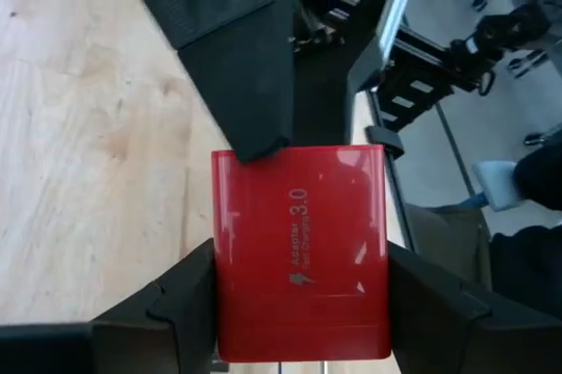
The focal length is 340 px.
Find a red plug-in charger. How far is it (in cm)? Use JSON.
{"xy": [300, 201], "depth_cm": 8.4}
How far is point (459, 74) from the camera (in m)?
0.589
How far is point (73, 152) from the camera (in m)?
0.240
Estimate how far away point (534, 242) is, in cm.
54.6
